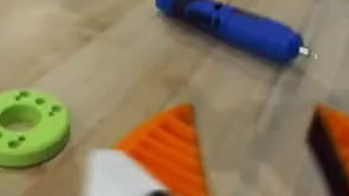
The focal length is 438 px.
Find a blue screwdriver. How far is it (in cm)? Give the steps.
Location: (229, 23)
Endpoints: (225, 42), (239, 8)
Apparent size = √((239 - 225)² + (42 - 8)²) = 37 px
Physical size ≈ 4.7 cm
Depth = focal length × physical size / apparent size = 438 × 4.7 / 37 = 55.6 cm
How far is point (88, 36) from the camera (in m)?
0.561
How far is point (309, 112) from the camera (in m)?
0.478
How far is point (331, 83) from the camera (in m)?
0.528
